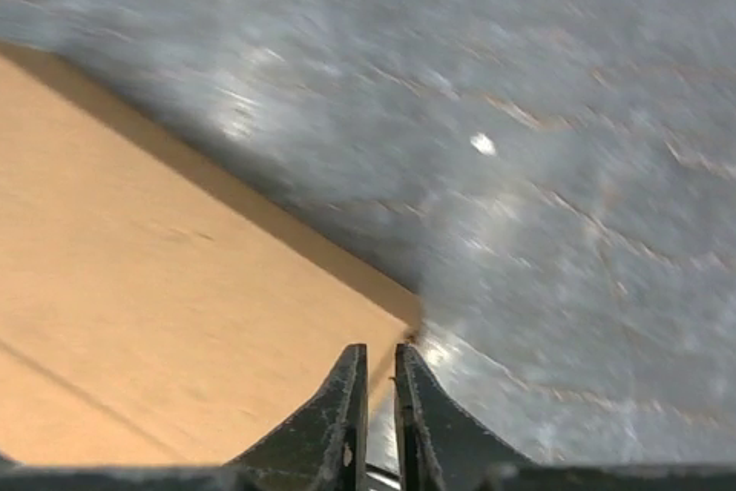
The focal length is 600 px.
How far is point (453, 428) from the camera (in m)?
0.094
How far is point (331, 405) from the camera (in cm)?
10.5
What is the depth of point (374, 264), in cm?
25.1
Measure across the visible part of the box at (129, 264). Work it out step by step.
Real span ≈ 13.6 cm
Edge pixels: (4, 453), (201, 157)
Span in the image = sqrt((201 - 4)^2 + (453 - 157)^2) = 356 px
